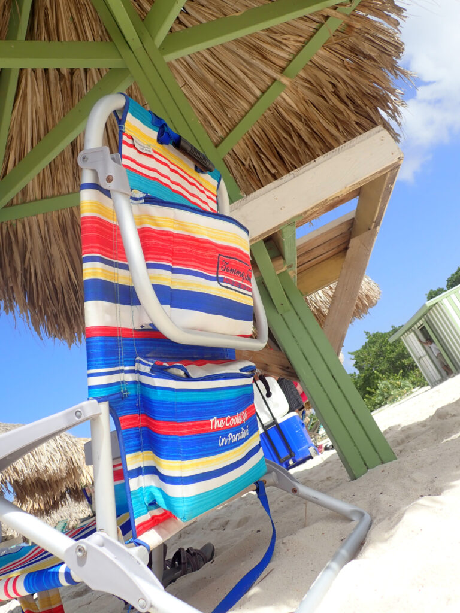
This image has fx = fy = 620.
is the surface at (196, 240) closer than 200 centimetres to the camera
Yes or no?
Yes.

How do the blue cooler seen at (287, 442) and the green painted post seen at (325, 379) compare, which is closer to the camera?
That would be the green painted post.

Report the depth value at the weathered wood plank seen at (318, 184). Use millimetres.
About 1751 millimetres.

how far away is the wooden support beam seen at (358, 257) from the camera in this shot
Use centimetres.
I'd say 244.1 centimetres.

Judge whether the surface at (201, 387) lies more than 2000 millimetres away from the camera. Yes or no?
No.

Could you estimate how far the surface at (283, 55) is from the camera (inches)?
It's 89.8 inches away.

